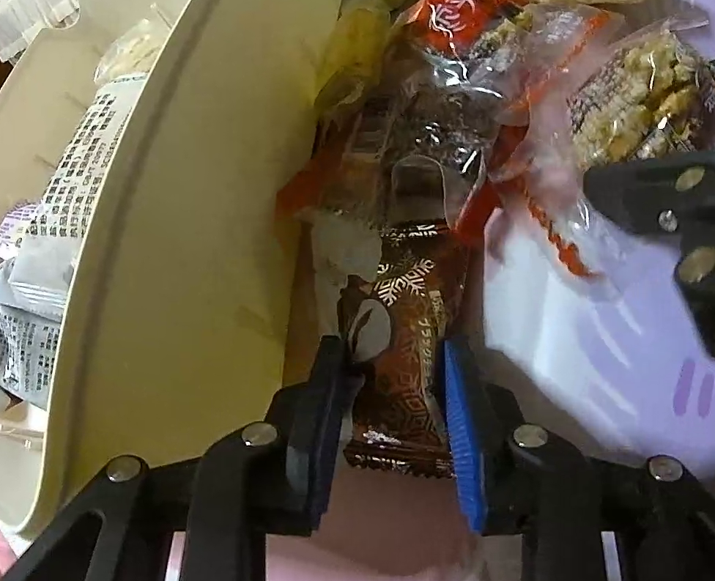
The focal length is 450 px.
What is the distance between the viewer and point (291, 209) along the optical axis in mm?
153

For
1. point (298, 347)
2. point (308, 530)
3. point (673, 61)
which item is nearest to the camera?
point (308, 530)

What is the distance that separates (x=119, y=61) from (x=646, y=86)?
1.029 feet

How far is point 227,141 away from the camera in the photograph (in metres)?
0.12

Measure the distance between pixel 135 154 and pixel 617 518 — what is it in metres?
0.12

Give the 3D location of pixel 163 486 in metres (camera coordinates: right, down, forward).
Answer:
(-0.036, 0.037, 0.072)

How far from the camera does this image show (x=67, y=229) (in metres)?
0.12

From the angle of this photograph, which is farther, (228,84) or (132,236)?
(228,84)

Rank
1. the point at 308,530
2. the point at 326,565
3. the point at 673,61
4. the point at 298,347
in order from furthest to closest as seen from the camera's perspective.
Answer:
the point at 298,347
the point at 326,565
the point at 673,61
the point at 308,530

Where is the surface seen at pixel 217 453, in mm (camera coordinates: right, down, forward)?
(-26, 30, 76)

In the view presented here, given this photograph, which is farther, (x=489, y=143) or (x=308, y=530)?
(x=489, y=143)

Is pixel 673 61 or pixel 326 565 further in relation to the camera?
pixel 326 565

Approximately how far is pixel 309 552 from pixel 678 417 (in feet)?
0.38

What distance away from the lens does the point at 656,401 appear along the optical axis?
0.331 ft

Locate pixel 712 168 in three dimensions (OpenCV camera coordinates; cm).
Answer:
(6.7, -2.1, 6.3)

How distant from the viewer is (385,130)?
153 millimetres

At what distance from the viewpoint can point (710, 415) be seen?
9.2 cm

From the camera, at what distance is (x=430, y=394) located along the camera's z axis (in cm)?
11.3

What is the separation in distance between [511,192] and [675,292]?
6.2cm

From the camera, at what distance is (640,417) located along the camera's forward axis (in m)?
0.10

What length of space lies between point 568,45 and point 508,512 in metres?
0.14

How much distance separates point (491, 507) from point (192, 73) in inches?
4.74

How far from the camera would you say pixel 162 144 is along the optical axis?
97 mm
